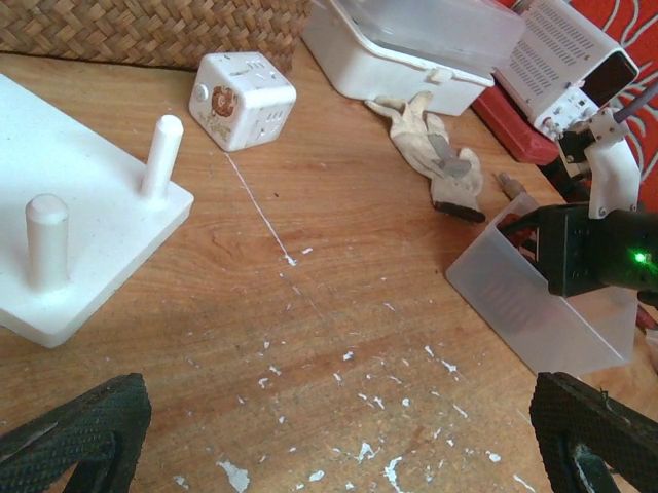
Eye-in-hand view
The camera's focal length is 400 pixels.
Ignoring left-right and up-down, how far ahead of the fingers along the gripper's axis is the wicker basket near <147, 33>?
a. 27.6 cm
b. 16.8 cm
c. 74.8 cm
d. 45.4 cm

a. 27.6 cm

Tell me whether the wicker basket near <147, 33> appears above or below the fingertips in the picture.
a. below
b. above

b. above

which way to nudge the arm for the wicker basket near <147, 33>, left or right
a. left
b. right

a. left

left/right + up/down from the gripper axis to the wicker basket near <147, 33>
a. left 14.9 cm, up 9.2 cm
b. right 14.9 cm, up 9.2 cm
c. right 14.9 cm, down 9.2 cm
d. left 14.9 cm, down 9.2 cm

a. left 14.9 cm, up 9.2 cm

